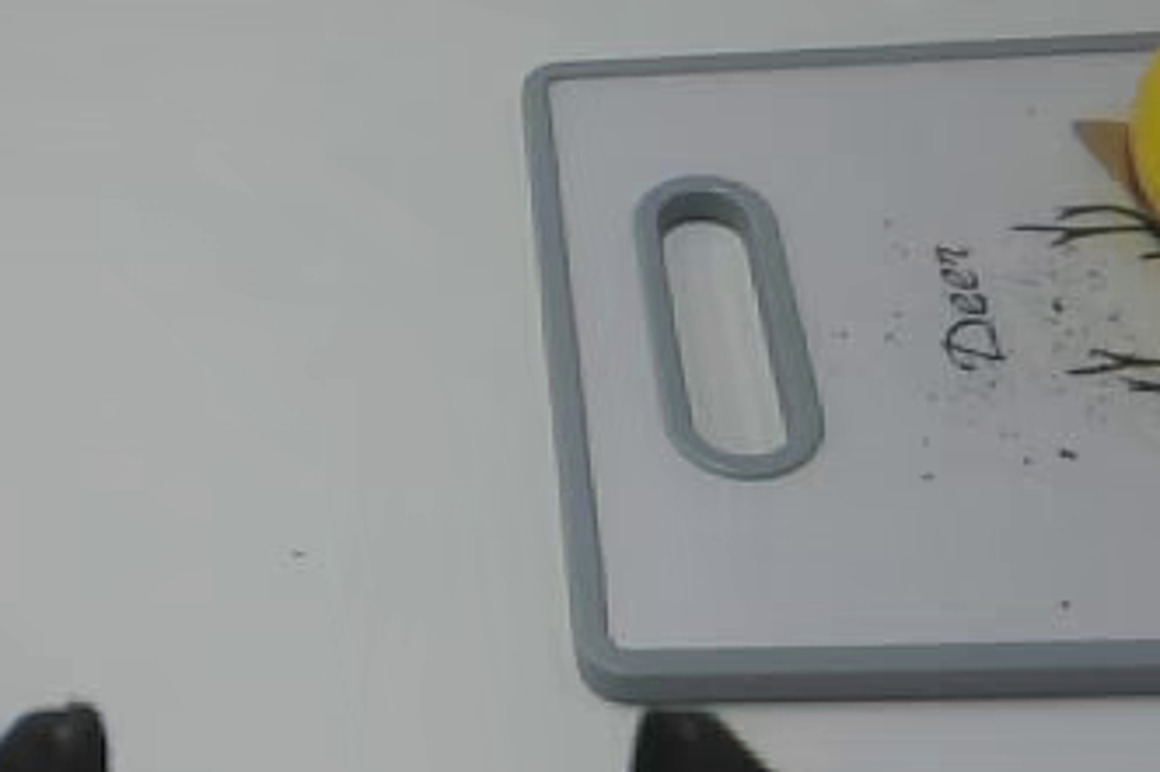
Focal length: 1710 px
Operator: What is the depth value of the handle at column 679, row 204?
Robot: 19.6 in
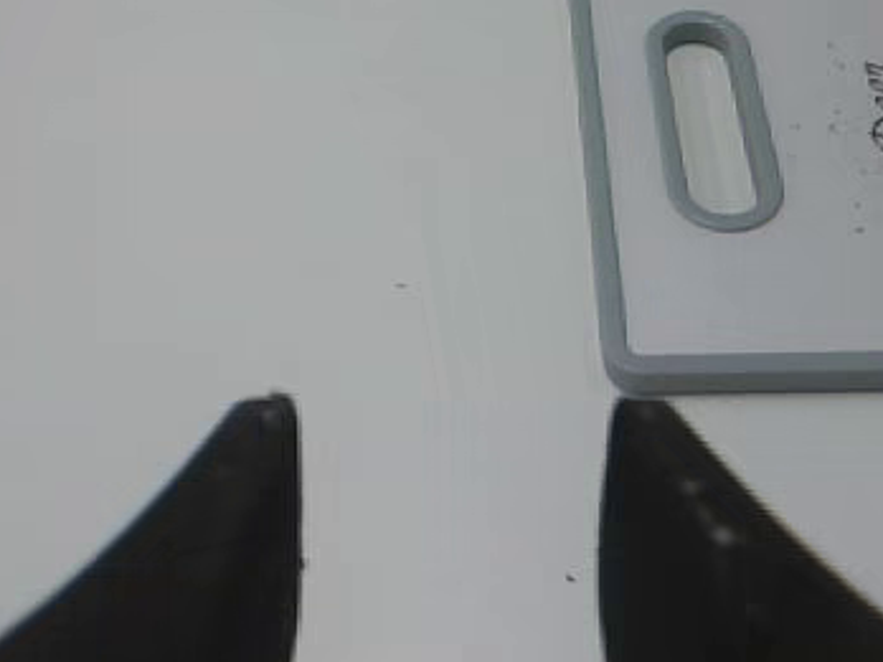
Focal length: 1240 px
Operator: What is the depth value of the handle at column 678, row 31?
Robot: 19.6 in
